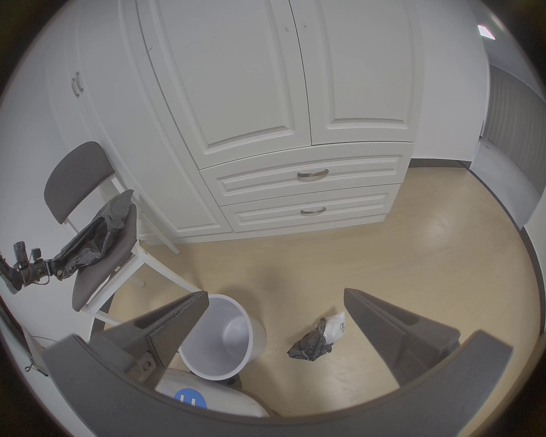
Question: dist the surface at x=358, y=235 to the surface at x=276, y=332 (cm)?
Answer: 57.6 centimetres.

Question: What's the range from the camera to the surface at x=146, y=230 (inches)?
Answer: 30.7 inches.

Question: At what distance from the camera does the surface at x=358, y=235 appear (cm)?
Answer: 67.2 centimetres.

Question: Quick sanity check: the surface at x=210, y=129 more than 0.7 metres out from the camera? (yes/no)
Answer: No.

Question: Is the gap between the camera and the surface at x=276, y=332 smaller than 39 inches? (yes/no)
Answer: Yes.

